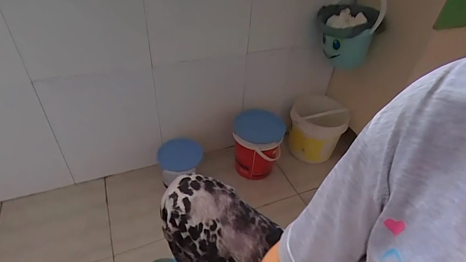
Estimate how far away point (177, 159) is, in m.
0.900
